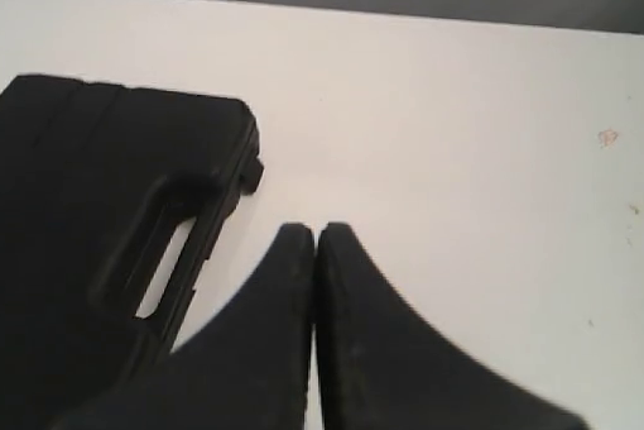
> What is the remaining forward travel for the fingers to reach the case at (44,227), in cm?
27.9 centimeters
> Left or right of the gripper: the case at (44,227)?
left
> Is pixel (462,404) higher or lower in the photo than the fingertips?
lower
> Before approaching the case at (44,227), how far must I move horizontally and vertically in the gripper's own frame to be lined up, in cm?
left 17.8 centimeters, down 14.1 centimeters
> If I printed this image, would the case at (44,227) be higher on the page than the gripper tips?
yes
